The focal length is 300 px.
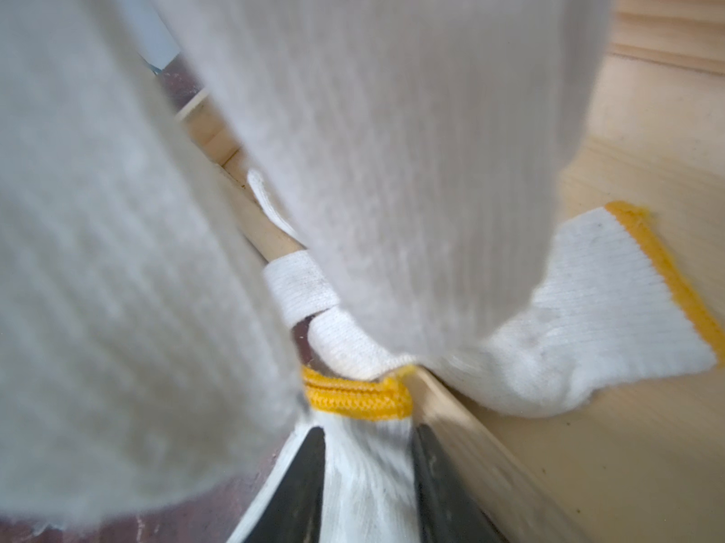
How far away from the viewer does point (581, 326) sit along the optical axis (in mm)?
121

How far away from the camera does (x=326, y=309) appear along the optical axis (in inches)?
4.87

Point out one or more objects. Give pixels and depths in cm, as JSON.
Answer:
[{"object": "cuff", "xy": [355, 400], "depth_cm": 10.4}]

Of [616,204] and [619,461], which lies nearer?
[619,461]

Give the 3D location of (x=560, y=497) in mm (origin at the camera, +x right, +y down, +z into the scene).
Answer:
(73, 78, 112)

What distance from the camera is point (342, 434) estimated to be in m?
0.108

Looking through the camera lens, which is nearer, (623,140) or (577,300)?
(577,300)

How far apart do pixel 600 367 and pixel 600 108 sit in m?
0.137

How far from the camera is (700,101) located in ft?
0.488

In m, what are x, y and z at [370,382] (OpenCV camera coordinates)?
(0.003, 0.036, 0.107)

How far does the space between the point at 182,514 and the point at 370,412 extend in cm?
14.6

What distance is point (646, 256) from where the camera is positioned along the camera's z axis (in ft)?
0.408

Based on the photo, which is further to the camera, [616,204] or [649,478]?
[616,204]

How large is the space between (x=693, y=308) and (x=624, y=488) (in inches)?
2.63

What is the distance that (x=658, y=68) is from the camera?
164 millimetres

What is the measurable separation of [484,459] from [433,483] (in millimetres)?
25

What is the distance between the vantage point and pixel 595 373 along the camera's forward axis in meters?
0.114

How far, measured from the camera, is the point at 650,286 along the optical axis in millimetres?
120
